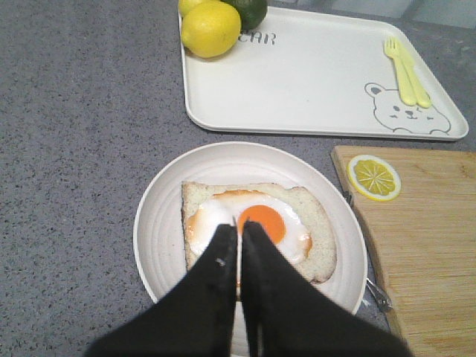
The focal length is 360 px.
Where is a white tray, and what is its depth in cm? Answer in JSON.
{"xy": [311, 74], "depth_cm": 50.6}
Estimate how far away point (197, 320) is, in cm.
6.7
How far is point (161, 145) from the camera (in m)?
0.38
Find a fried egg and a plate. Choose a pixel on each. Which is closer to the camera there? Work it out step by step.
Fried egg: pixel (233, 207), depth ≈ 32.3 cm
Plate: pixel (227, 163), depth ≈ 37.0 cm
Comparison: 32.3 < 37.0
Closer: fried egg
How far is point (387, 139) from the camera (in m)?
0.46
